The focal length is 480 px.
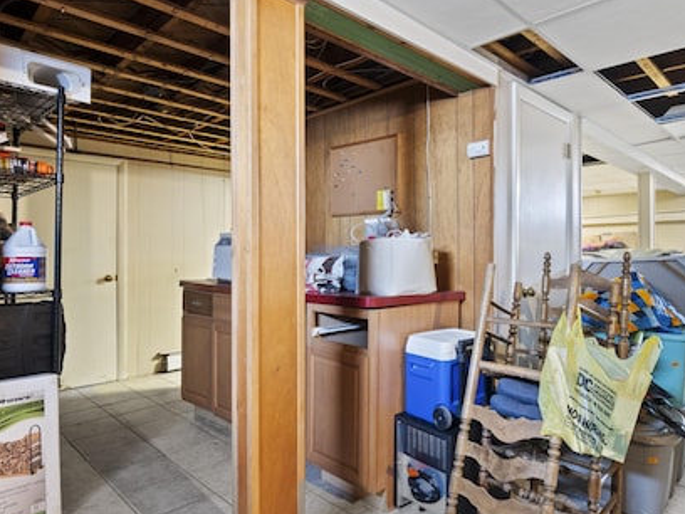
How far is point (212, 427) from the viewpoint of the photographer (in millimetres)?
3629

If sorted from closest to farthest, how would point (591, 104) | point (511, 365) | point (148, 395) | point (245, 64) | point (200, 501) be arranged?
1. point (245, 64)
2. point (511, 365)
3. point (200, 501)
4. point (591, 104)
5. point (148, 395)

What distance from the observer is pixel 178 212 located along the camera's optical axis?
558 cm

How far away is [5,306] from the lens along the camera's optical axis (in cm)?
232

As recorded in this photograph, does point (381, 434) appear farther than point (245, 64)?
Yes

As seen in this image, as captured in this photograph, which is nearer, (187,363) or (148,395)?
(187,363)

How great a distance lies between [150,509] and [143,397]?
2161 millimetres

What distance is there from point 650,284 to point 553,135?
1.20m

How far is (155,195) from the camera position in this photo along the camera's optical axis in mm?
5418

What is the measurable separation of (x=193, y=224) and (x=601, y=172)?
514 centimetres

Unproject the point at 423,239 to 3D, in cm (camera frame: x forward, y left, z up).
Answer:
(248, -44, 9)

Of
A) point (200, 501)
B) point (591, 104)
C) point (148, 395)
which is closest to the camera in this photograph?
point (200, 501)

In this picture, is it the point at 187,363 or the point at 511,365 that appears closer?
the point at 511,365

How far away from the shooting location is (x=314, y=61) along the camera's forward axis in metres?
2.72

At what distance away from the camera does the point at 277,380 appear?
1.75m

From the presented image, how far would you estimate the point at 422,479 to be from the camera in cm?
219

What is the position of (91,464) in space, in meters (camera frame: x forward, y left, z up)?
(3.08, 1.46, -1.23)

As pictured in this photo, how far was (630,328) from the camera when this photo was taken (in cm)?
209

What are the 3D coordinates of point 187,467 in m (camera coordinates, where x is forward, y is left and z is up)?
(2.98, 0.89, -1.24)

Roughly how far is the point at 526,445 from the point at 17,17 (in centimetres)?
321

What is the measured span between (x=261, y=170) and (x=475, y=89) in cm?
170

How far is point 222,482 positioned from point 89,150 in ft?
11.8

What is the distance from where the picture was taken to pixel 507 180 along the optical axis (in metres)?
2.71
